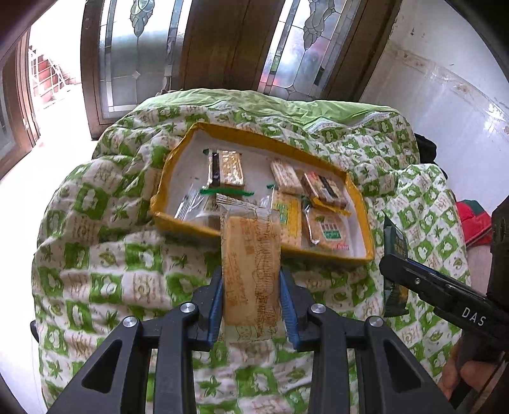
The breadth of the tan wafer pack at pixel <251, 271> is about 3.3 cm.
